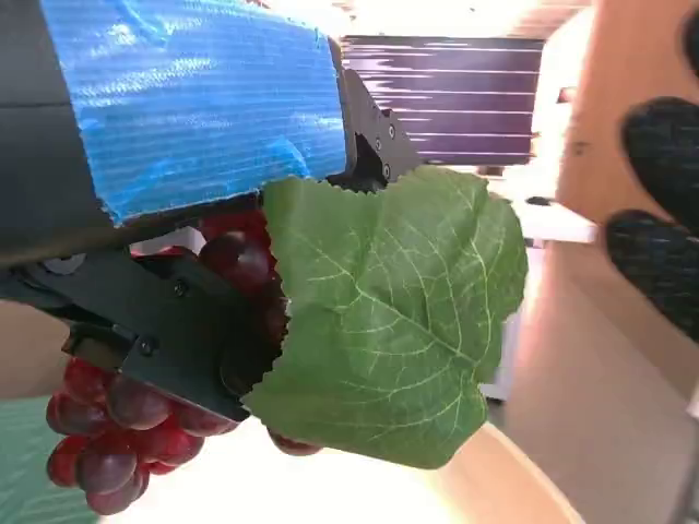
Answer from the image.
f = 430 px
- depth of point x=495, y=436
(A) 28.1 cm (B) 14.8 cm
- (A)
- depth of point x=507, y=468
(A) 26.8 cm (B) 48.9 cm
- (A)
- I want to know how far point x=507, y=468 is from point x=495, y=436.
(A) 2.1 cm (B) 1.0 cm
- (A)
